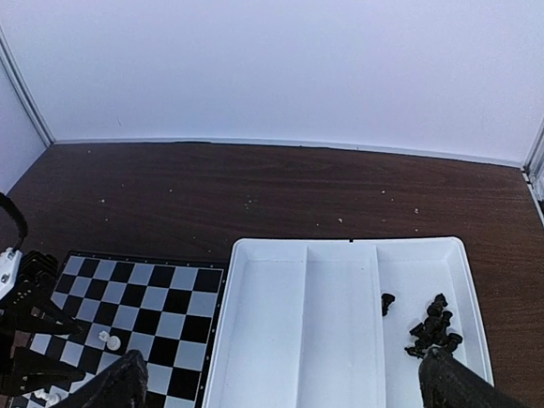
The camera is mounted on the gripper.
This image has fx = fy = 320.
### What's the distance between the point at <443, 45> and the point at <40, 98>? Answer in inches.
36.0 in

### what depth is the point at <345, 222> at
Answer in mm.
425 mm

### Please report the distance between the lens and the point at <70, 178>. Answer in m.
0.593 m

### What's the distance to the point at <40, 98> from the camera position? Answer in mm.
659 mm

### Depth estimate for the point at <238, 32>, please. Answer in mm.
461 mm

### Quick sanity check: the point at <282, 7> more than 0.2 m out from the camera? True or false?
true

